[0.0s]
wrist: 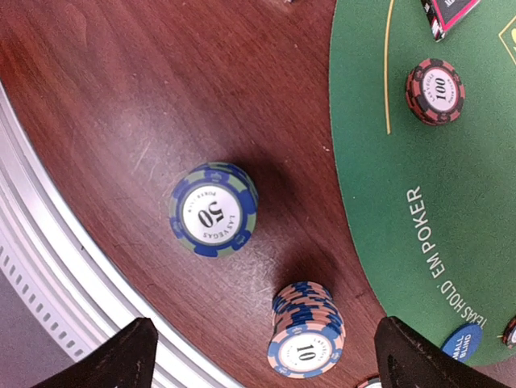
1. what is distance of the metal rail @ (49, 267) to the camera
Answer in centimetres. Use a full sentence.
From the viewpoint of this photo, the metal rail @ (49, 267) is 17 cm away.
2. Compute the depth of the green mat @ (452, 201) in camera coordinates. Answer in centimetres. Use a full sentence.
From the viewpoint of this photo, the green mat @ (452, 201) is 16 cm away.
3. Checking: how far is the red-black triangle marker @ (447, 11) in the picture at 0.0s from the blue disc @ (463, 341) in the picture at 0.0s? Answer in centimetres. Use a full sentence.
The distance from the red-black triangle marker @ (447, 11) in the picture at 0.0s to the blue disc @ (463, 341) in the picture at 0.0s is 26 cm.
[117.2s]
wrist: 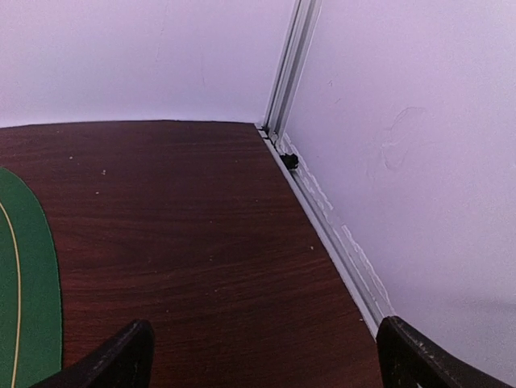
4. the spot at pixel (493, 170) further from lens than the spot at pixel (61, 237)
no
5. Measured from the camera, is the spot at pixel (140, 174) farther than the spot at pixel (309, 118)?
no
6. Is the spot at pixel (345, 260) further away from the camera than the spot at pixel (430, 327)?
yes
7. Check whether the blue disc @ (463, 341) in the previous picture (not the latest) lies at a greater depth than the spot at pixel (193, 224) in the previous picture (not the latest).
yes
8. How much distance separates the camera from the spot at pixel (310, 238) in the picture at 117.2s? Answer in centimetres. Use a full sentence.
The scene depth at the spot at pixel (310, 238) in the picture at 117.2s is 27 cm.
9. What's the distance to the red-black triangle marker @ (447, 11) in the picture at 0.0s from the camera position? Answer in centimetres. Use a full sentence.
The distance between the lens and the red-black triangle marker @ (447, 11) in the picture at 0.0s is 13 cm.
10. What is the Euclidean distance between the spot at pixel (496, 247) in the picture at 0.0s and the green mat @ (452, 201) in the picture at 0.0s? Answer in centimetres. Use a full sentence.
Measured point to point, the spot at pixel (496, 247) in the picture at 0.0s and the green mat @ (452, 201) in the picture at 0.0s are 7 cm apart.
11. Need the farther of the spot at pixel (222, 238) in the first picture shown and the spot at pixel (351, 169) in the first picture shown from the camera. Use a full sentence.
In terms of distance to the camera, between the spot at pixel (222, 238) in the first picture shown and the spot at pixel (351, 169) in the first picture shown the larger belongs to the spot at pixel (351, 169) in the first picture shown.
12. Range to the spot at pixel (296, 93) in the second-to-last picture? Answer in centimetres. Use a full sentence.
The camera sees the spot at pixel (296, 93) in the second-to-last picture at a depth of 15 cm.
